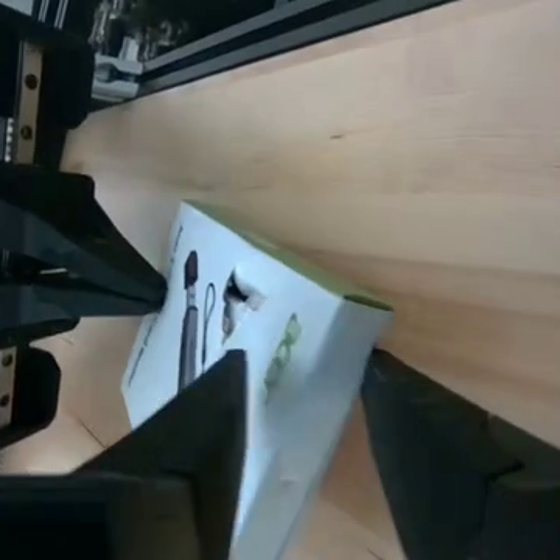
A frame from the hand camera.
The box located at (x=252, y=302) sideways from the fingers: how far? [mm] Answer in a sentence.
With respect to the gripper tips, the lateral displacement of the box located at (x=252, y=302) is 12 millimeters left.
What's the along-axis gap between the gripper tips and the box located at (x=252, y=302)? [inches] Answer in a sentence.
Only counting the approach direction, the box located at (x=252, y=302) is forward of the fingertip plane by 0.6 inches.
